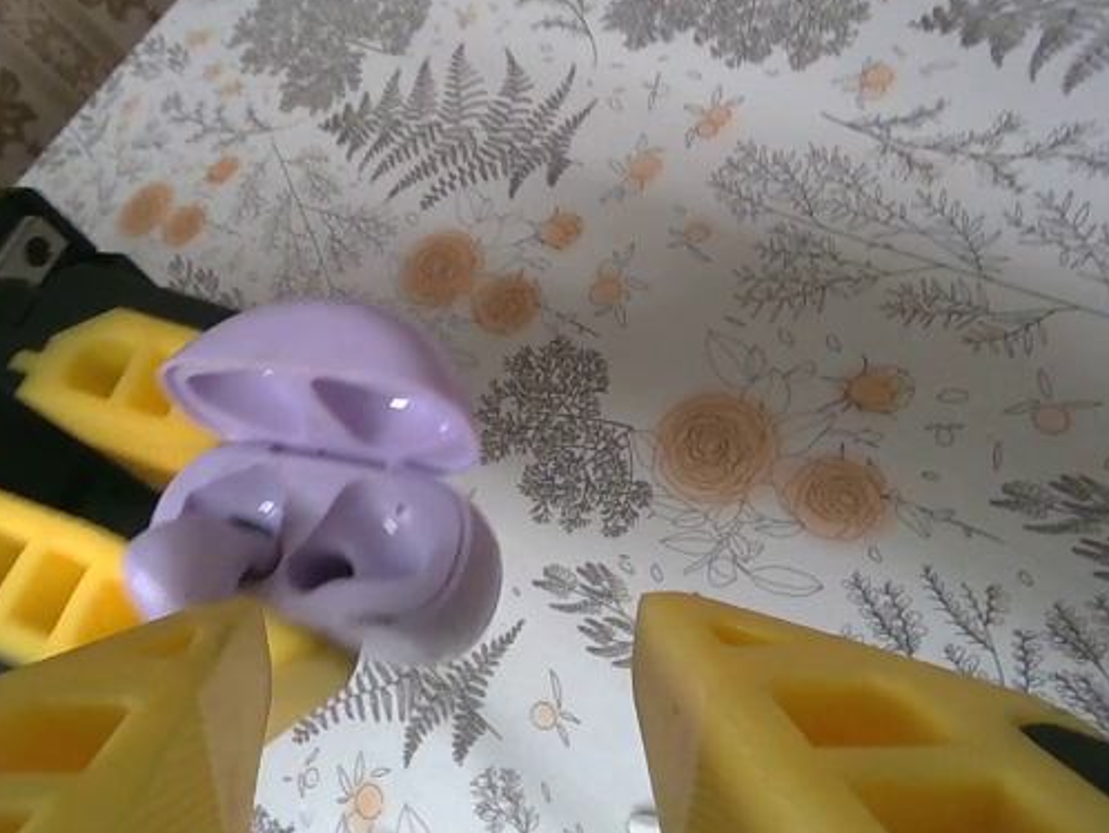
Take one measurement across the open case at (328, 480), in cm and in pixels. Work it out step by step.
Real size ≈ 4.0 cm
Endpoints: (303, 626), (360, 306)
Apparent size = √((360 − 303)² + (626 − 306)²) = 325 px
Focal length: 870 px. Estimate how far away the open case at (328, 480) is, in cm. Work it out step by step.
Distance from the camera = focal length × real size ÷ apparent size = 870 × 4.0 ÷ 325 = 10.7 cm
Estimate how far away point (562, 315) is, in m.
0.349
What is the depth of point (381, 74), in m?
0.478
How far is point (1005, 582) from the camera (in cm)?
24.1
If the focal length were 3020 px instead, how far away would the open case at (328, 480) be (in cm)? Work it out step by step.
Distance from the camera = focal length × real size ÷ apparent size = 3020 × 4.0 ÷ 325 = 37.2 cm
